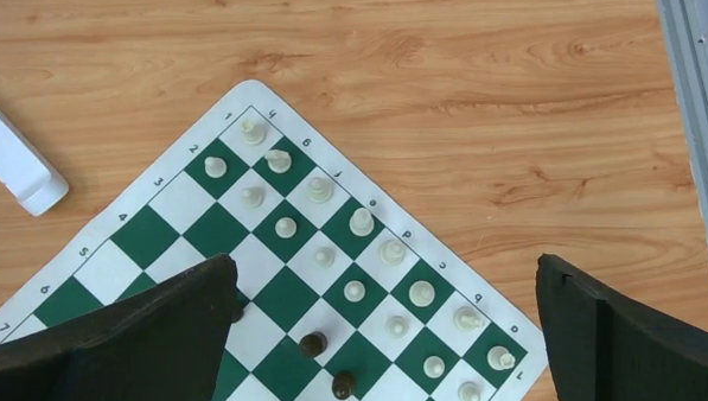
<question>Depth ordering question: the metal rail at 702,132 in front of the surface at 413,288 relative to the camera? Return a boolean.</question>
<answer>false</answer>
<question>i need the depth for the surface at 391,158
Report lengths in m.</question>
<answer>About 0.420 m.</answer>
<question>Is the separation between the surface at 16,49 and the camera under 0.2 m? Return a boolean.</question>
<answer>false</answer>
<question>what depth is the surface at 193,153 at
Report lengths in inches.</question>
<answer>Looks like 16.6 in.</answer>
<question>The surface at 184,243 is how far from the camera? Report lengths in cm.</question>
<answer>The camera is 40.7 cm from the surface at 184,243.</answer>
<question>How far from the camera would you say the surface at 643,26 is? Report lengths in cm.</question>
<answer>It's roughly 44.4 cm from the lens.</answer>
